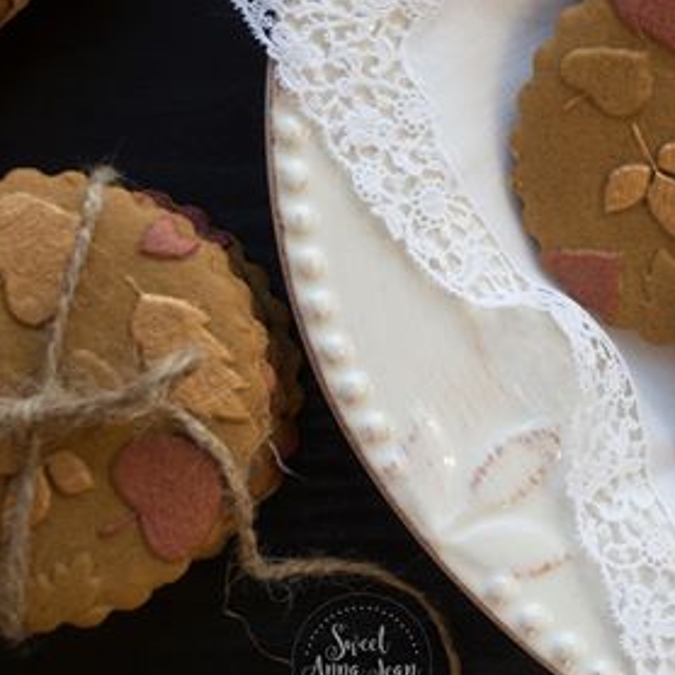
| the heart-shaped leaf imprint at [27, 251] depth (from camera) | 392 millimetres. |
